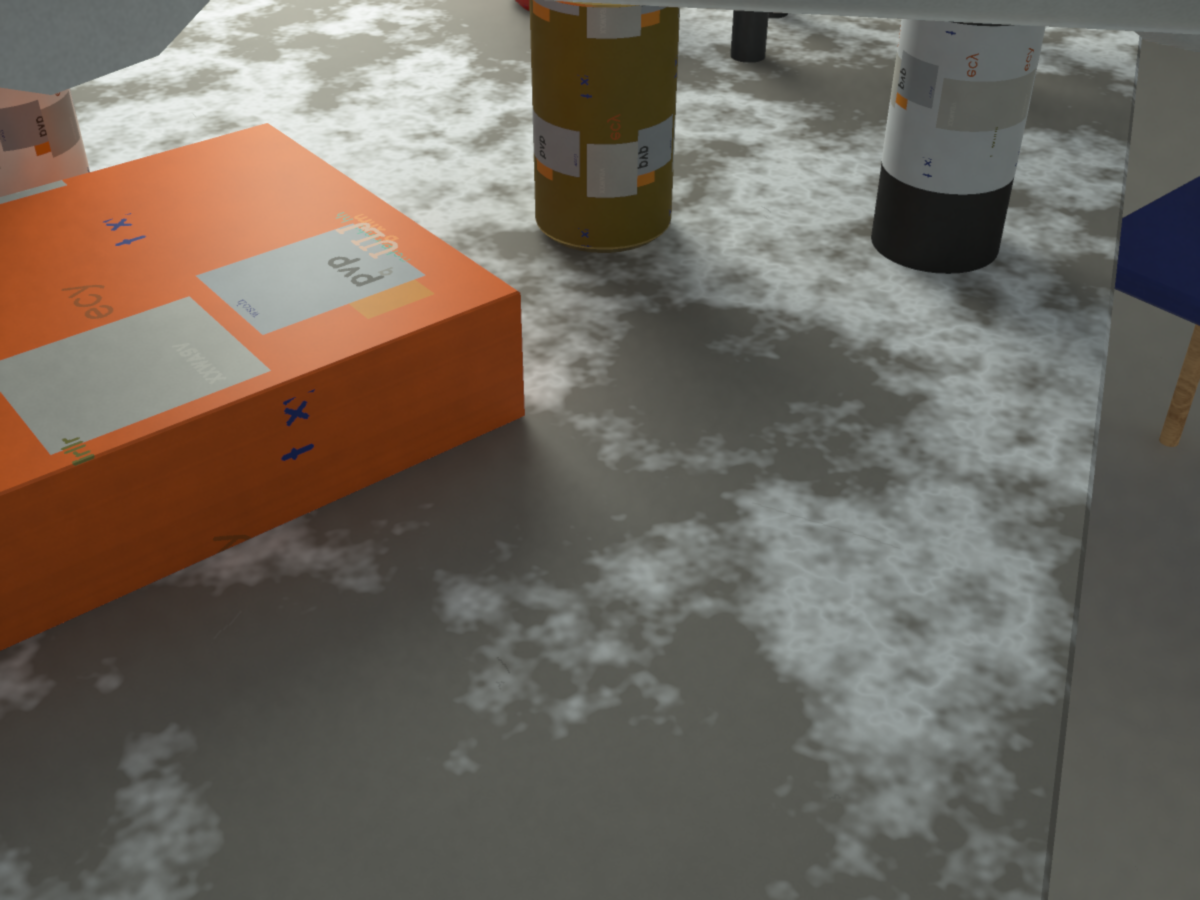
(1) please estimate depth for the spot at <415, 327>
Solution: 47cm.
(2) How far away does the spot at <196, 526> sit from the point where this was shot?
Solution: 45cm.
(3) Estimate the distance between the camera and the spot at <751, 76>.
Solution: 81cm.
(4) Work out how far the spot at <1198, 656> is from the camera's viewpoint.
Solution: 167cm.
(5) what depth is the spot at <761, 6> at
Solution: 23cm.
